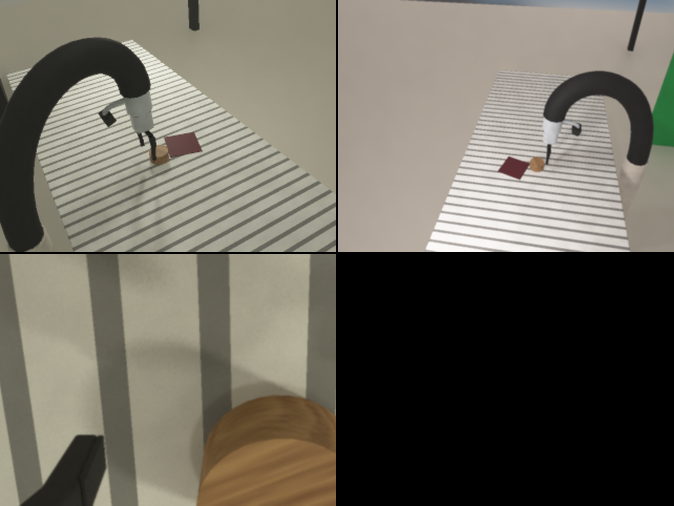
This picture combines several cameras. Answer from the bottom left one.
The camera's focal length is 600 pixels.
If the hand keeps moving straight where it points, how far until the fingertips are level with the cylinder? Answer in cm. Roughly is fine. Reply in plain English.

Looks like 2cm.

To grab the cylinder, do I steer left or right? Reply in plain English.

Hmm, right.

